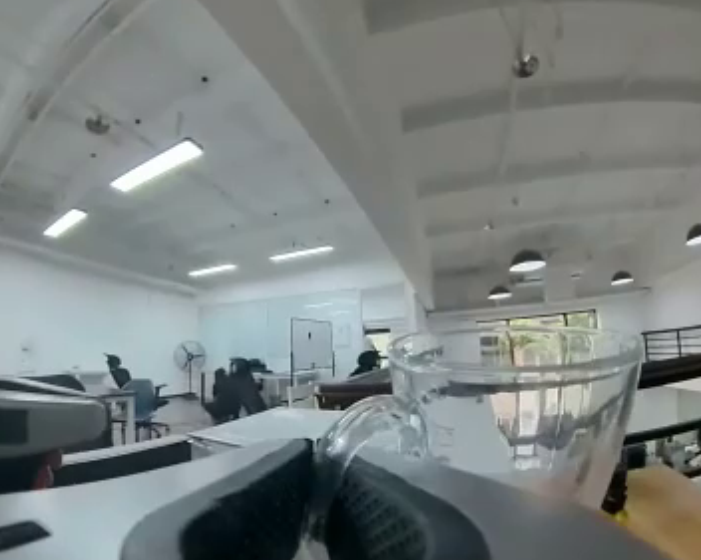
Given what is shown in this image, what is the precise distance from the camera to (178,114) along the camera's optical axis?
3.115 meters

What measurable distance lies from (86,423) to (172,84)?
385.0cm

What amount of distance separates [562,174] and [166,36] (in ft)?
18.954

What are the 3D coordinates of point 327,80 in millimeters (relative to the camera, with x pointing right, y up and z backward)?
(-82, 860, -1171)

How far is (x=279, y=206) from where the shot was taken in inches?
225.84

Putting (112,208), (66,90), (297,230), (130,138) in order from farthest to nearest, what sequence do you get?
(297,230) → (112,208) → (130,138) → (66,90)

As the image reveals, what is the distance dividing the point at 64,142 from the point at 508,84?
5.899 metres

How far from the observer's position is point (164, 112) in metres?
3.050

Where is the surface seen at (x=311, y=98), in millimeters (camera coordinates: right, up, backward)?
(-160, 817, -1238)

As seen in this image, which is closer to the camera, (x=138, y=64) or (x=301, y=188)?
(x=138, y=64)

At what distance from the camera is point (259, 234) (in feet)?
22.201

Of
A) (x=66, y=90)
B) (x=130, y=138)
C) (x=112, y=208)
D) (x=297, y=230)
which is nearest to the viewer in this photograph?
(x=66, y=90)

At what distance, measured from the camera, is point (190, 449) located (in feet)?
1.343

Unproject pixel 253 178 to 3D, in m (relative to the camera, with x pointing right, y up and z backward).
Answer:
(-1.590, 1.718, -4.752)

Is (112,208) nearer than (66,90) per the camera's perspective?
No

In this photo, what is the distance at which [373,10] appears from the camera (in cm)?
225.7

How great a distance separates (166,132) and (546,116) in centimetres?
514.4

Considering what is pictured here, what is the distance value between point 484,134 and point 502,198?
1.707m

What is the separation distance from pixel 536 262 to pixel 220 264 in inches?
272.29

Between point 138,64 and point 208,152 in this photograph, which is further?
point 208,152

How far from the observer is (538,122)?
3.661 m

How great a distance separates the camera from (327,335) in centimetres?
672.0

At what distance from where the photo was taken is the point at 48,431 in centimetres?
12.4
